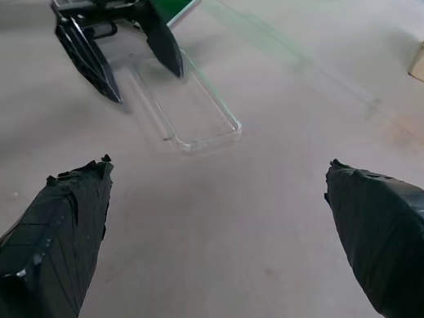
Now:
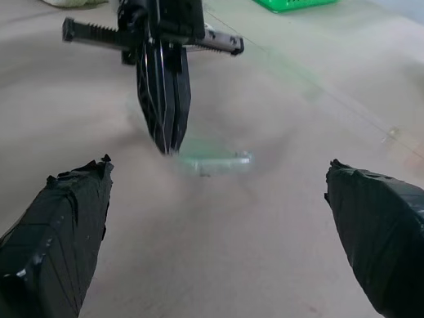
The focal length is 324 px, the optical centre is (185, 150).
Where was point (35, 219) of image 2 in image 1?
on the gripper
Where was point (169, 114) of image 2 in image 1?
moved
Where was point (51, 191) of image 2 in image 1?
on the gripper
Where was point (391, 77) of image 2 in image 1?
[375, 47]
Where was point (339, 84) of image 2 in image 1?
[322, 54]
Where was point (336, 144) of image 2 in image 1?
[315, 114]
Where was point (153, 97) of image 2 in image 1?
moved
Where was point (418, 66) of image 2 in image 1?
[403, 36]
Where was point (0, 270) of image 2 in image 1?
on the gripper
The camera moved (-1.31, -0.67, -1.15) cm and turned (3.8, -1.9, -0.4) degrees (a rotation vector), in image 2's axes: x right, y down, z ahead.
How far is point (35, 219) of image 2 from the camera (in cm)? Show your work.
In image 1: it moves with the camera, so can't triangulate
Depth by eye ≈ 6.5 cm
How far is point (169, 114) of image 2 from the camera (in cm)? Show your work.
In image 1: it moved, so can't triangulate
Depth by eye ≈ 21.1 cm
